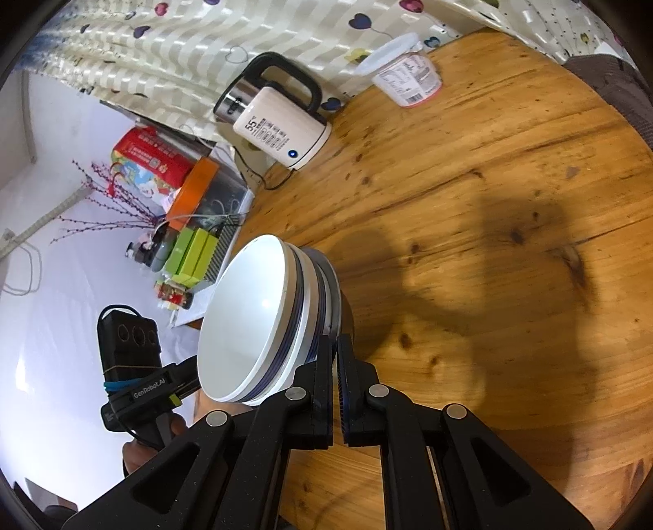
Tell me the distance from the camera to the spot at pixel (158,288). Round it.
107 cm
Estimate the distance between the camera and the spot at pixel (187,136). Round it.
70 cm
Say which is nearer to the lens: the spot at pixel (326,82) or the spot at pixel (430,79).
the spot at pixel (430,79)
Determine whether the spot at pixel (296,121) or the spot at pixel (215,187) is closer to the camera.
the spot at pixel (296,121)
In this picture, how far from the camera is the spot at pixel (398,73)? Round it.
24 cm
